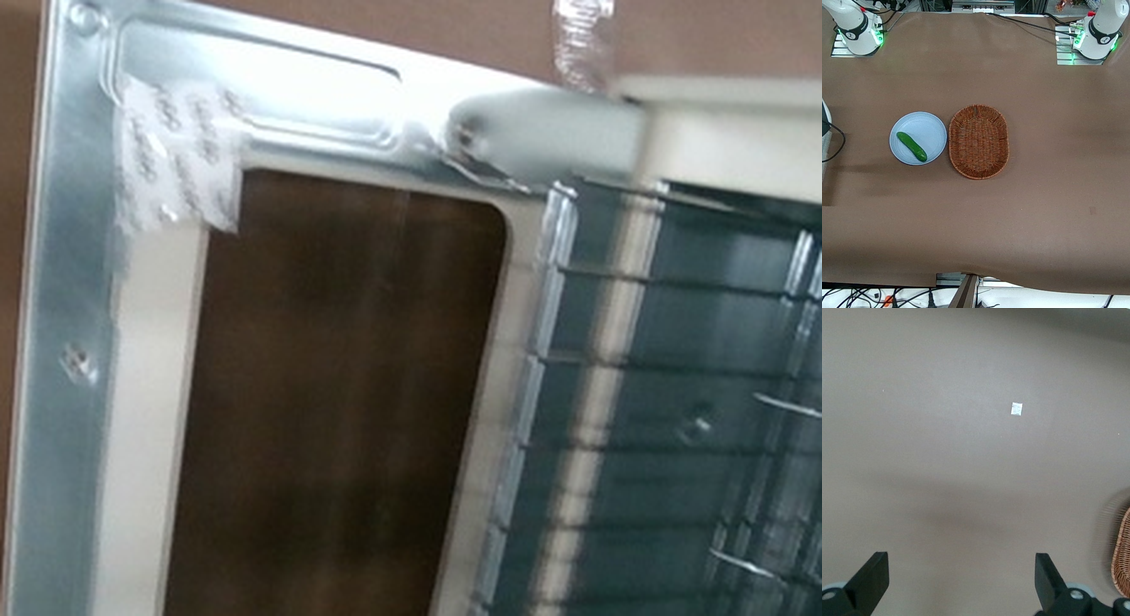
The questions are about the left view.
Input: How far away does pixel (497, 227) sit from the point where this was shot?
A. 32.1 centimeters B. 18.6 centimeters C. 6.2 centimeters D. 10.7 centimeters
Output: A
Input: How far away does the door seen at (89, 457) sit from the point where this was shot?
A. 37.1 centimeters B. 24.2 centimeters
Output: B
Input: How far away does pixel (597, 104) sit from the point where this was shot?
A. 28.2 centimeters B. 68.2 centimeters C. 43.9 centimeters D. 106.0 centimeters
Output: A
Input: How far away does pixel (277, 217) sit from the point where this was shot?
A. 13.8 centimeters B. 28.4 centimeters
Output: B
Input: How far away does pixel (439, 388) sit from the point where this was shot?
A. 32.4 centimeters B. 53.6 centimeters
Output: A
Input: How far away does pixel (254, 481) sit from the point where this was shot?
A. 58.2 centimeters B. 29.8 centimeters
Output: B
